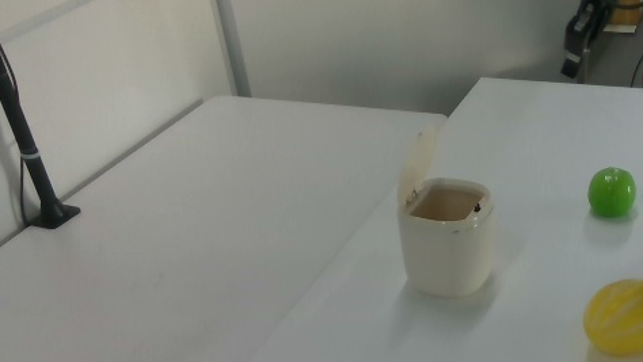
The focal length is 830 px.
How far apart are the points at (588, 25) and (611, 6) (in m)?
0.04
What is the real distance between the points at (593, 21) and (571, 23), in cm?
3.3
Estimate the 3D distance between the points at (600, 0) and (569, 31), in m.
0.05
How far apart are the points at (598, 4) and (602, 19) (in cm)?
3.0
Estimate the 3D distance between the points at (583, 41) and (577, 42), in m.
0.01
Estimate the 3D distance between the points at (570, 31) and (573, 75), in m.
0.10
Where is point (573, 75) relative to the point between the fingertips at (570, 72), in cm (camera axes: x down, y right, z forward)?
0.6, 0.2, -0.8
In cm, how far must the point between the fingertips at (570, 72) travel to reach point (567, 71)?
1.5
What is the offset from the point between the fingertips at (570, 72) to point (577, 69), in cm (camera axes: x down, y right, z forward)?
0.1, 0.6, -1.5
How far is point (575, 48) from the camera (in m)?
1.05
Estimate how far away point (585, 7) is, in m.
1.01
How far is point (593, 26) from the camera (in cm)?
103.6
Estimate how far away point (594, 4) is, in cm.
100.5
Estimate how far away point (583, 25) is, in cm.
101.0
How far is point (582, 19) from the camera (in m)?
1.01
